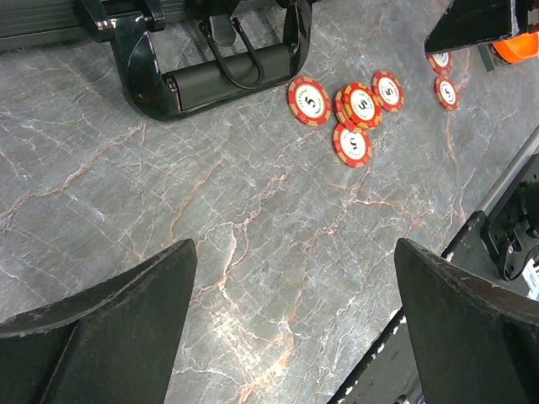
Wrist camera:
<question>quick check: the red-white chip @ [449, 98] left or right of the tool tip
Reply in plain English.</question>
<answer>Hmm, right.</answer>
<question>How much do the fingers need to go left or right to get in line with the top chip @ [361, 108] in millimetres? Reply in plain English.</question>
<answer>54 mm right, roughly.</answer>
<question>What's the remaining forward stroke to the red-white chip @ [449, 98] in millimetres? Reply in plain English.</question>
<answer>The red-white chip @ [449, 98] is 255 mm ahead.</answer>
<question>Distance from the jaw tips to the top chip @ [361, 108] along the approach axis in millimetres? Reply in plain English.</question>
<answer>Looks like 171 mm.</answer>
<question>what's the side-to-side gap from the fingers to the red-and-white chip @ [307, 97]
Use millimetres. Reply in plain English.</question>
<answer>Roughly 9 mm right.</answer>
<question>How far away along the pointing direction is the red-and-white chip @ [307, 97] from the gripper fingertips in millimetres? Reply in plain English.</question>
<answer>The red-and-white chip @ [307, 97] is 161 mm ahead.</answer>
